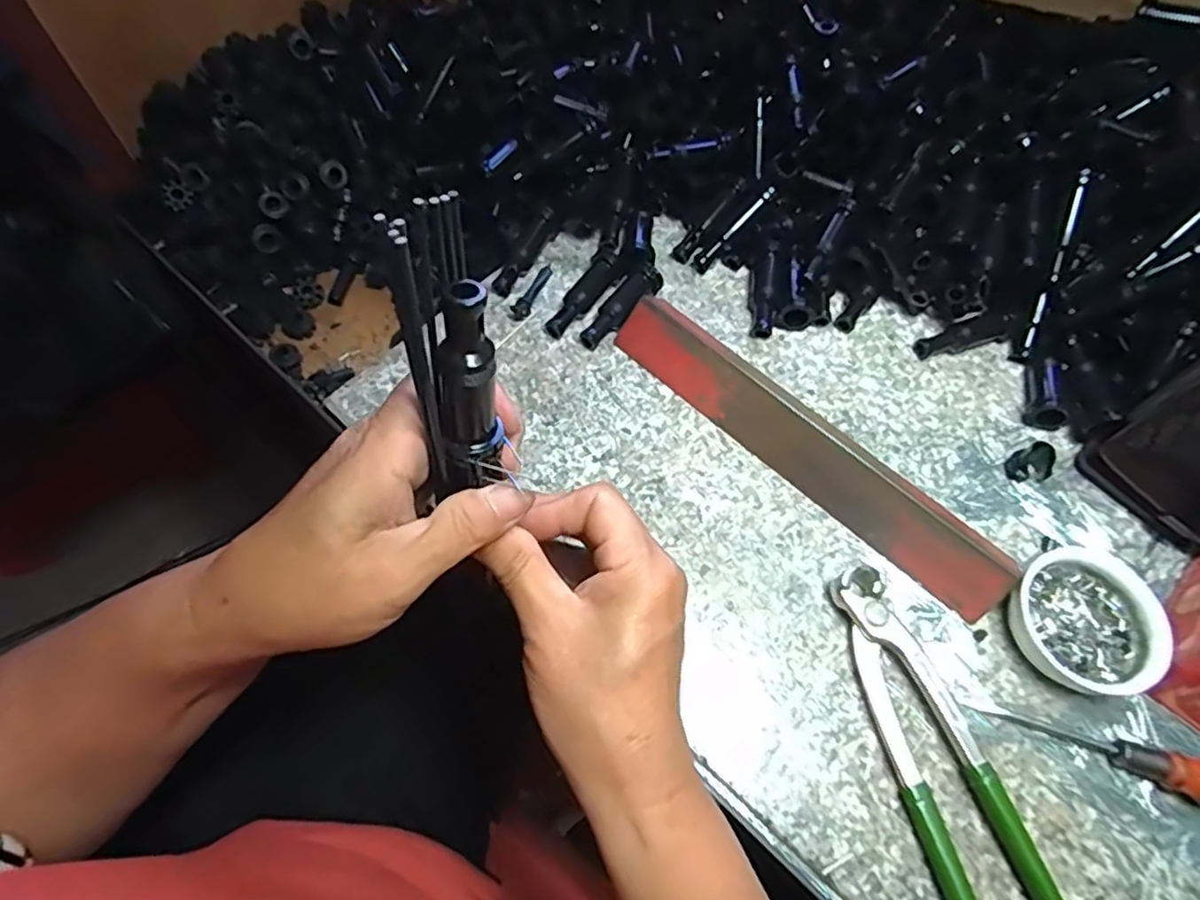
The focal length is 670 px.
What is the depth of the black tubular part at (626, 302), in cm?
42.9
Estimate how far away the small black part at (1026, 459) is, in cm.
39.4
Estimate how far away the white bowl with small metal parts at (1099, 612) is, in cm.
34.9
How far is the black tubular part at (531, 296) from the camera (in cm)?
44.0
